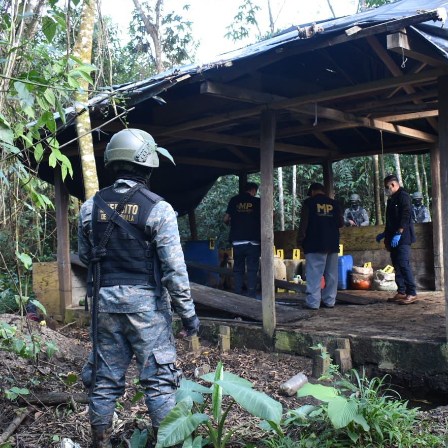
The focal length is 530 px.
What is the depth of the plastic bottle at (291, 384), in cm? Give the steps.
Endpoints: (280, 394), (306, 375)
Real size ≈ 29.7 cm
Size in pixels = √((306 - 280)² + (394 - 375)²) = 32 px
Distance from the camera = focal length · real size / size in pixels = 530 · 29.7 / 32 = 491.9 cm
